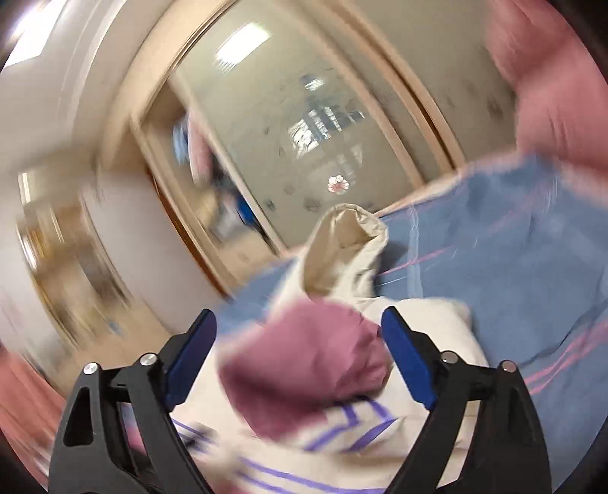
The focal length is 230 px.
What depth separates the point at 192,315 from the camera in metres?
2.207

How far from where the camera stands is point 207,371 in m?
0.428

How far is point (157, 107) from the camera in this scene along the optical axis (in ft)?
4.391

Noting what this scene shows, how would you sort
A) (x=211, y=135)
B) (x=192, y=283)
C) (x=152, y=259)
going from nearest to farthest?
(x=211, y=135) < (x=152, y=259) < (x=192, y=283)

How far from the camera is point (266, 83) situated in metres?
0.946

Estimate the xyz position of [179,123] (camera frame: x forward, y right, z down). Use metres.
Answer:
(1.427, -0.914, -0.942)

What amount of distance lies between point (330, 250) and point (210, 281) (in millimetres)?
2289

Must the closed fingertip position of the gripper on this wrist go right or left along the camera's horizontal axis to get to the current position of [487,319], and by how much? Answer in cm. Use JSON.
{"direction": "right", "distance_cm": 23.2}

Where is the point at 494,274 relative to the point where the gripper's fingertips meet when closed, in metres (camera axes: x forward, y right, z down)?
(0.129, 0.291, 0.004)

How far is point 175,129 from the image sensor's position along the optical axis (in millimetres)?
1465

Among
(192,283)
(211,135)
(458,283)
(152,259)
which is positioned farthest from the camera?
(192,283)

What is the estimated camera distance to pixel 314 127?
0.974 m

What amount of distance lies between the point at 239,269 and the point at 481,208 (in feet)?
4.848

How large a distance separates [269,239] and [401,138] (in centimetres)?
91.3

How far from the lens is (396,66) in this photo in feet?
2.315

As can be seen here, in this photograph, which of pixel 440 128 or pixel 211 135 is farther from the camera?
pixel 211 135

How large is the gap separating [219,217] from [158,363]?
154.7cm

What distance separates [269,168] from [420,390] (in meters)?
1.189

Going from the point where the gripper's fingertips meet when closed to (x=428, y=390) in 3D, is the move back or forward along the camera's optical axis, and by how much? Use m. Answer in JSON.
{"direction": "back", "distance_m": 0.069}

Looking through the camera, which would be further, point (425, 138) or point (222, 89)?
point (222, 89)

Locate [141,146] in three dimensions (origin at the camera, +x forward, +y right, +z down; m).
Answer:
(1.395, -1.237, -0.790)

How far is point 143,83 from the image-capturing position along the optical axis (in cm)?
115.4

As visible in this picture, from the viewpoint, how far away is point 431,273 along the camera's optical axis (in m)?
0.381

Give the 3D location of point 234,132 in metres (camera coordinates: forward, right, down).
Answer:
(1.125, -0.355, -0.624)

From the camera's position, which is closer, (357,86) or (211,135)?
(357,86)

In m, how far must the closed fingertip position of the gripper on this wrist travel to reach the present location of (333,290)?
0.330

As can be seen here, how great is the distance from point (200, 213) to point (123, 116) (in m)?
1.257
